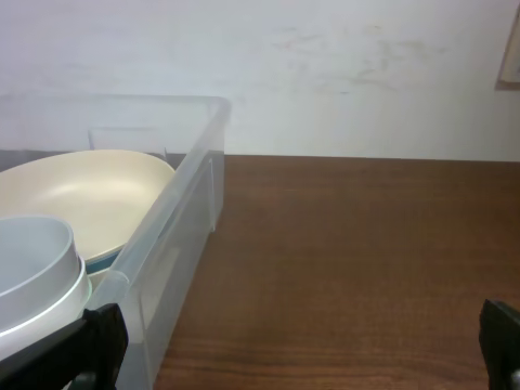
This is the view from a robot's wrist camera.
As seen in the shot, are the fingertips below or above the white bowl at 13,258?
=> Below
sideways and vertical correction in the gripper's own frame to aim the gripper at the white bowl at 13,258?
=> Left by 0.171 meters and down by 0.052 meters
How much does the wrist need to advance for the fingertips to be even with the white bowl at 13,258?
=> Roughly 0.103 meters
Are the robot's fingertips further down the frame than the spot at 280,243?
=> Yes
